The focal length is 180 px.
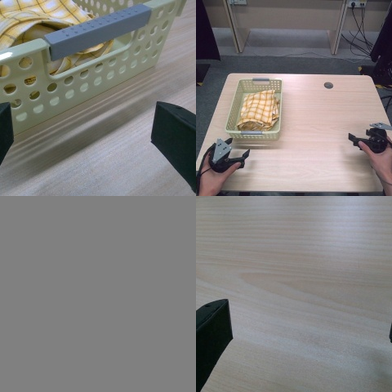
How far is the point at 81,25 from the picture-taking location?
10.7 centimetres

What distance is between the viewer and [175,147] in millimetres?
86

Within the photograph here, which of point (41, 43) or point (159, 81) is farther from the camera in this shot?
point (159, 81)

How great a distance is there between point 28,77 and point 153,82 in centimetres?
13.6

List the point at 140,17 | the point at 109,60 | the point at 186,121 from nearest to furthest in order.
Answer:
1. the point at 186,121
2. the point at 140,17
3. the point at 109,60

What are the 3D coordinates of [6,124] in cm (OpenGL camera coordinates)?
(-4.5, -1.3, -8.3)

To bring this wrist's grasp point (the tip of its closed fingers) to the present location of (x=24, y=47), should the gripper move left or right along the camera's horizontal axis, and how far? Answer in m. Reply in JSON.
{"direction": "left", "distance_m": 0.030}

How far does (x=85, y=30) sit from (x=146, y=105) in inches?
3.96

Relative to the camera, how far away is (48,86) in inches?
5.11

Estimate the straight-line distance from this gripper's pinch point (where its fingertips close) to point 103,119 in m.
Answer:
0.053

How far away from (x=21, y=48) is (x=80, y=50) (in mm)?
37

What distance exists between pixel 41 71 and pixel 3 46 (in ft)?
0.162

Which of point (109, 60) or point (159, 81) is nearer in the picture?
point (109, 60)

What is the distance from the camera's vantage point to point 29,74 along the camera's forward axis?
0.112 meters

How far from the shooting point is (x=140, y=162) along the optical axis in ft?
0.451

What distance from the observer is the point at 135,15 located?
122 millimetres

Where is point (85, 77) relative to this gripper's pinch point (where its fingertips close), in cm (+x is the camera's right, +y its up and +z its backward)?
(-0.2, 2.5, -3.7)

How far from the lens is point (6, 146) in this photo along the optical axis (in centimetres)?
8.3

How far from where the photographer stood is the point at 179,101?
18.2cm

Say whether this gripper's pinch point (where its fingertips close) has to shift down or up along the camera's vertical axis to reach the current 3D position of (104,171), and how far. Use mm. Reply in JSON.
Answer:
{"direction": "down", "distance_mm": 45}

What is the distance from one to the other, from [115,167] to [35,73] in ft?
0.289

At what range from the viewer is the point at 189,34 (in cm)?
27.6

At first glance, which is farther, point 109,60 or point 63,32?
point 109,60

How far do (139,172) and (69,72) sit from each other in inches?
3.47

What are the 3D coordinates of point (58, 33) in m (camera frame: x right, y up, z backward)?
(-0.023, 0.038, -0.102)

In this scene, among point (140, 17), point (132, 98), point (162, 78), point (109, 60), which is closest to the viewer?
point (140, 17)

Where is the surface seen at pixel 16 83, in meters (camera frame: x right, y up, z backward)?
(-0.054, 0.009, -0.109)
